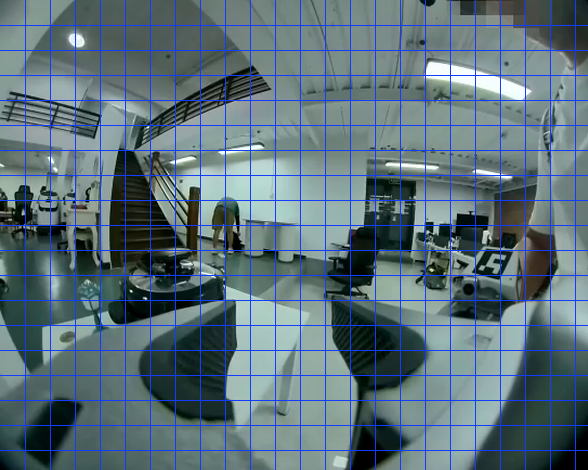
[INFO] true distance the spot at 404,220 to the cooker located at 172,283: 6.1m
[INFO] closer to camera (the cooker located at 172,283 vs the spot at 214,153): the cooker located at 172,283
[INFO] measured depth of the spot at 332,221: 3.1m
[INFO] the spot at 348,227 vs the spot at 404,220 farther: the spot at 404,220
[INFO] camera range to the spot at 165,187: 3.3m
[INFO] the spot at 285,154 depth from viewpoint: 3.3m
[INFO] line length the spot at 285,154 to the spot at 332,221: 1.8m
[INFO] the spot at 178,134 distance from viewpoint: 2.8m
